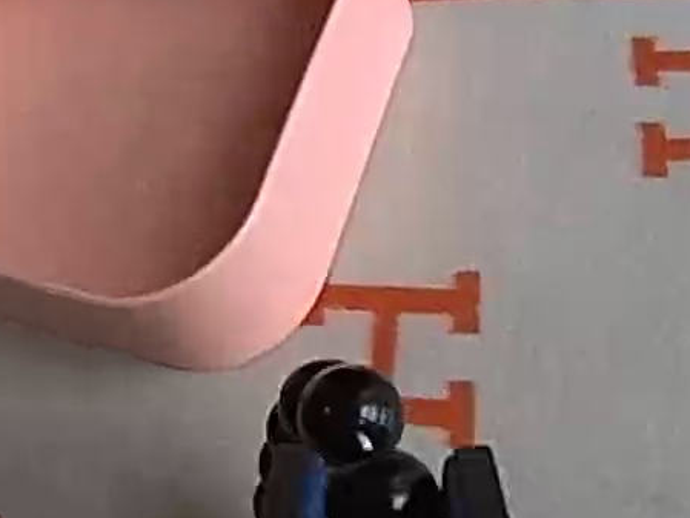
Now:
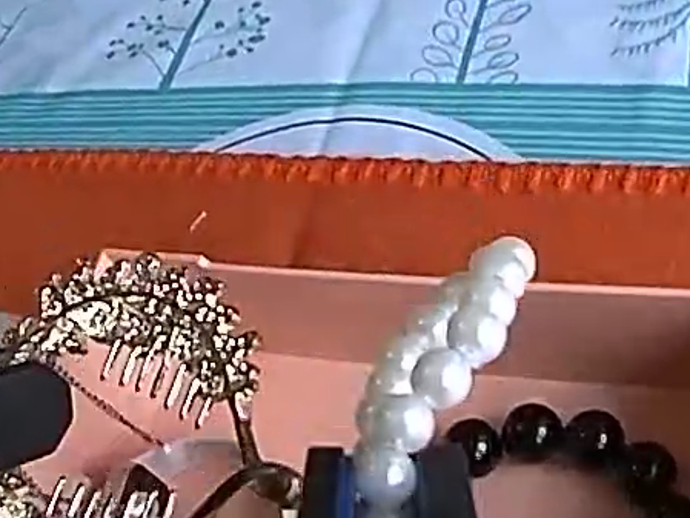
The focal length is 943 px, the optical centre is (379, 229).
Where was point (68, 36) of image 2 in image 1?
out of view
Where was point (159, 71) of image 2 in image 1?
out of view
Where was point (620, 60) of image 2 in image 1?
out of view
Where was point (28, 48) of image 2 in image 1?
out of view
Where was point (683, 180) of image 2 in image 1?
out of view
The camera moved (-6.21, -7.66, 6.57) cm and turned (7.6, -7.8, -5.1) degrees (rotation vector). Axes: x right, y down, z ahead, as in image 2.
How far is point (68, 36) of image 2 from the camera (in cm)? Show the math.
Same point in image 1: out of view, so can't triangulate
Depth ≈ 42.6 cm
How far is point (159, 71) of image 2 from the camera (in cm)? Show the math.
Same point in image 1: out of view, so can't triangulate
Depth ≈ 38.4 cm
